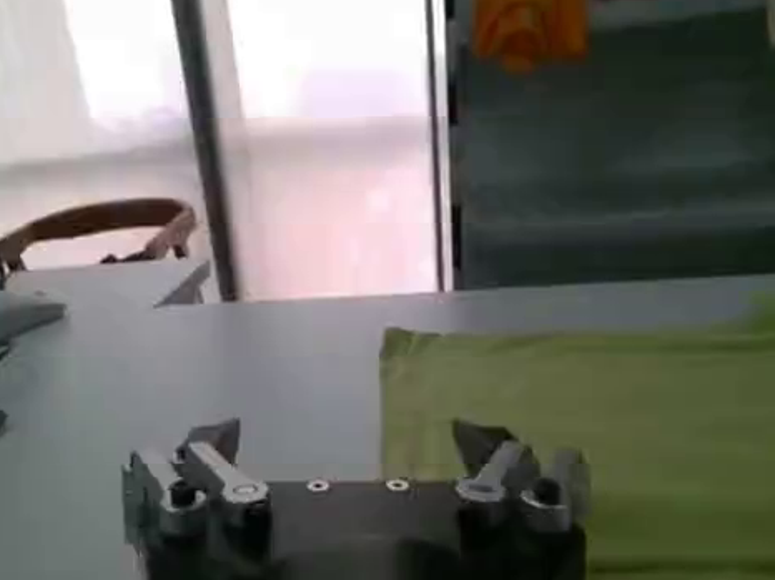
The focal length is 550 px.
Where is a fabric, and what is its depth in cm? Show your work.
Position in the image: (533, 22)
Endpoints: (474, 29), (587, 29)
Size in pixels = 587 - 474 = 113 px
True size ≈ 18.2 cm
Depth = focal length × true size / size in pixels = 550 × 18.2 / 113 = 88.6 cm
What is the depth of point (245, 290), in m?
1.839
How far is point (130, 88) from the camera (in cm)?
169.5
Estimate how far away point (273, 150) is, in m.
1.662
